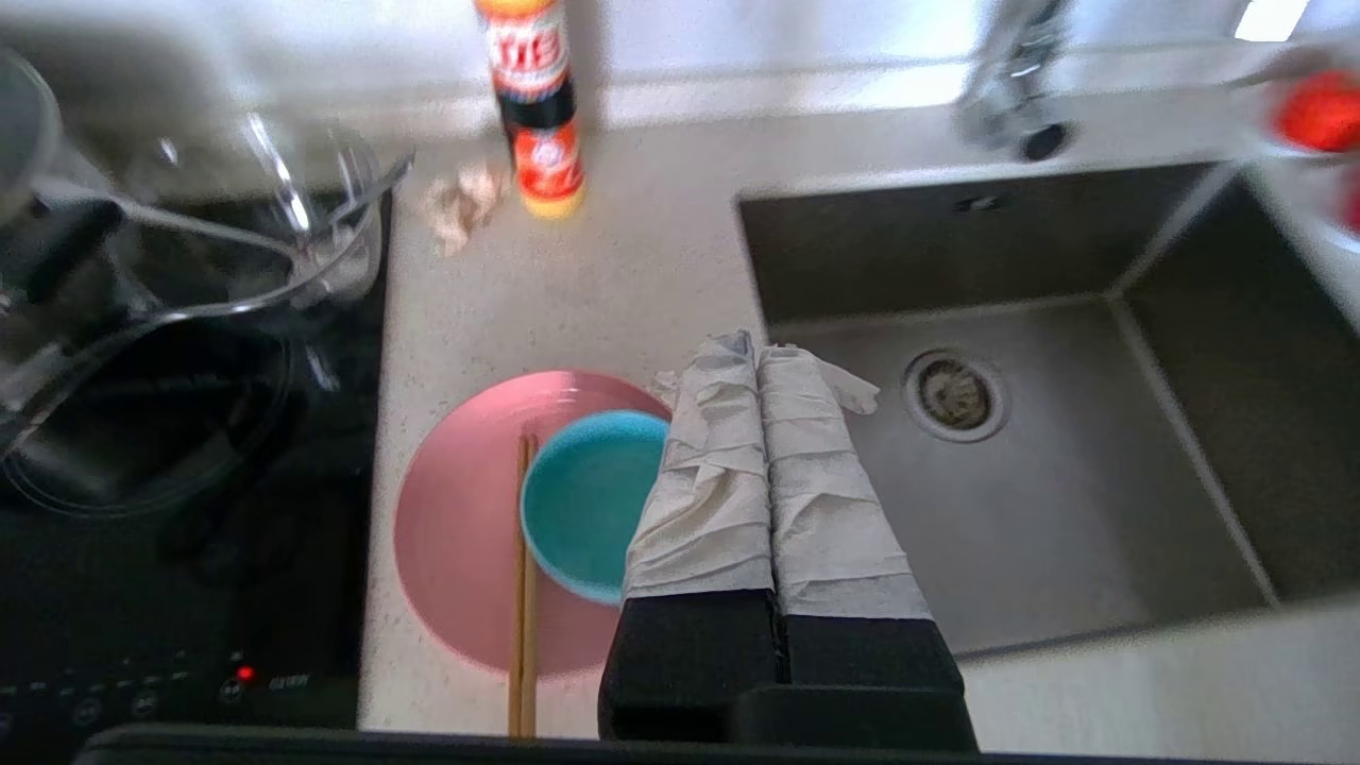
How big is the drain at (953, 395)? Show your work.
True size ≈ 11.6 cm
Edge pixels: (903, 395), (1005, 395)
Size in the image = 1005 − 903 = 102 px
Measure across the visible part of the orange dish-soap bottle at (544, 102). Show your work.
True size ≈ 5.4 cm
Edge pixels: (500, 112), (574, 96)
Size in the image = √((574 − 500)² + (112 − 96)²) = 76 px
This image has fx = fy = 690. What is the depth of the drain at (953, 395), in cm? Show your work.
Distance from the camera = focal length × true size / size in the image = 690 × 11.6 / 102 = 78.5 cm
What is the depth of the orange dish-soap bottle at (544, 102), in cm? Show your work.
Distance from the camera = focal length × true size / size in the image = 690 × 5.4 / 76 = 49.0 cm
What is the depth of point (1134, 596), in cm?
66.9
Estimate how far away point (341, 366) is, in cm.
51.7
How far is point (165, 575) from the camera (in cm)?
44.1
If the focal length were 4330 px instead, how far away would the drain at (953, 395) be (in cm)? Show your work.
Distance from the camera = focal length × true size / size in the image = 4330 × 11.6 / 102 = 492.4 cm
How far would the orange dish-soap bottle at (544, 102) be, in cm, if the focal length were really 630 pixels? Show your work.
Distance from the camera = focal length × true size / size in the image = 630 × 5.4 / 76 = 44.8 cm
